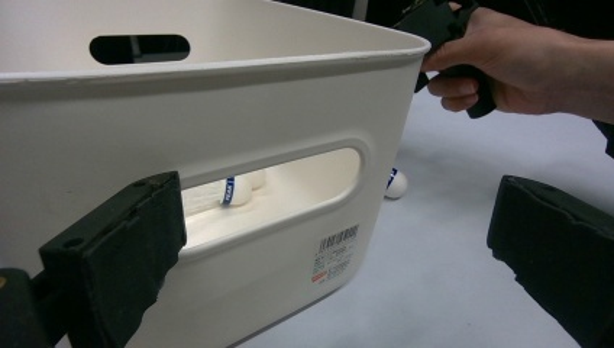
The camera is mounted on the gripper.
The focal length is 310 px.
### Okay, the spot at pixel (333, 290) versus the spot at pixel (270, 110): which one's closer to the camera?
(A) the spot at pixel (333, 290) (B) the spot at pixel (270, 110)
B

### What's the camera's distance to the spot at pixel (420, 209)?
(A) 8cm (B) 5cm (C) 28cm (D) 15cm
C

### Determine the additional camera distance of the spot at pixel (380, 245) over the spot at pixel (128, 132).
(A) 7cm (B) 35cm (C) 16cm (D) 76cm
C

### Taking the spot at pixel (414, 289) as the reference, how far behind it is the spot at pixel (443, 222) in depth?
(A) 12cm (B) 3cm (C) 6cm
C

